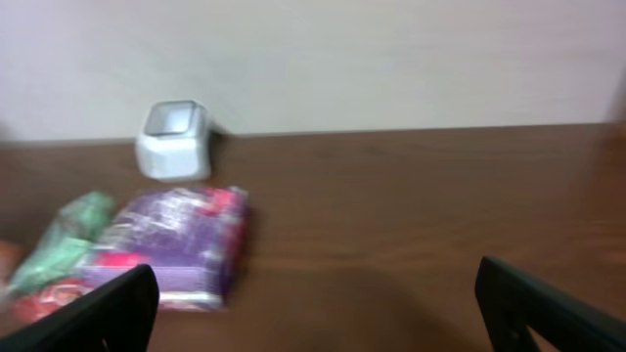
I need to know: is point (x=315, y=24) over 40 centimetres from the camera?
yes

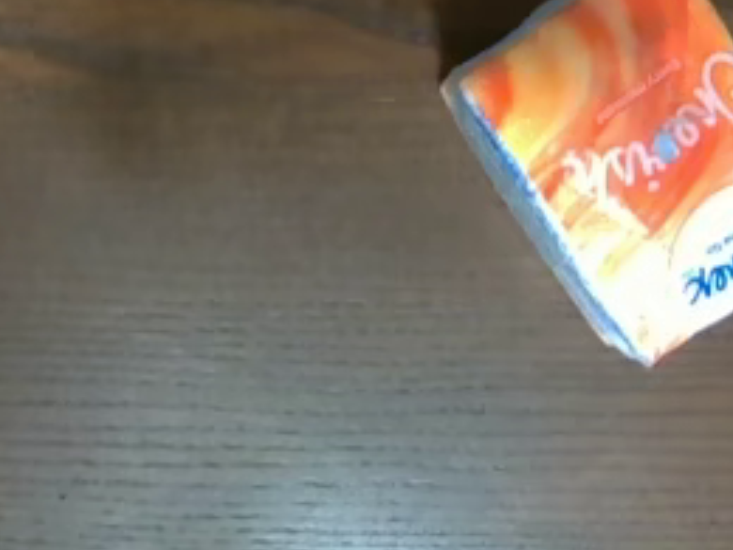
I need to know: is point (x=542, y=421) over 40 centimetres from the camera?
no

